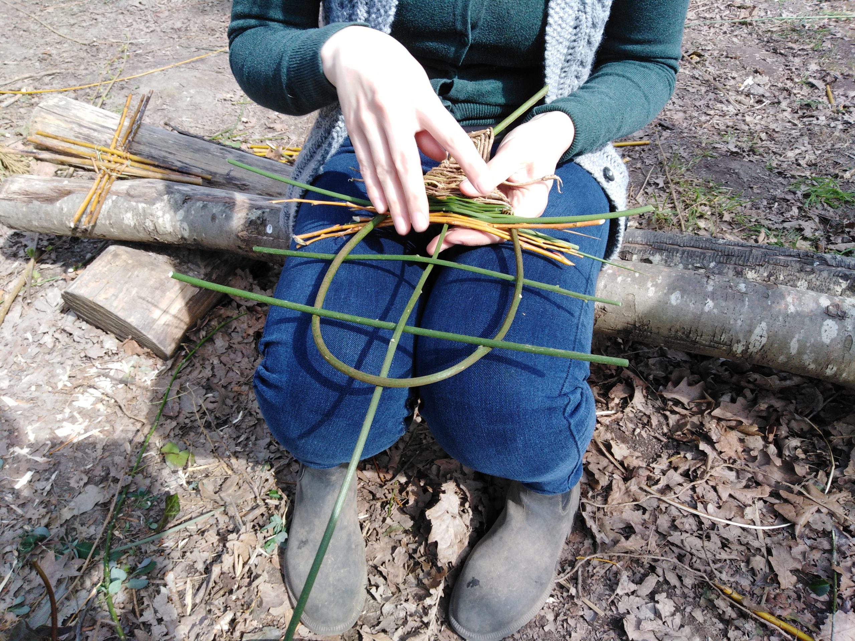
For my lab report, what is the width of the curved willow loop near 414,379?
roughly 16.0 centimeters
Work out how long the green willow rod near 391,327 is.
roughly 37.0 centimeters
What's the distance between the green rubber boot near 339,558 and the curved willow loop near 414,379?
roughly 34.2 centimeters
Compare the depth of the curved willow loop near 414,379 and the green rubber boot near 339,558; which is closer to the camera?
the curved willow loop
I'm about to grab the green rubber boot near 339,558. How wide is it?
roughly 9.1 centimeters
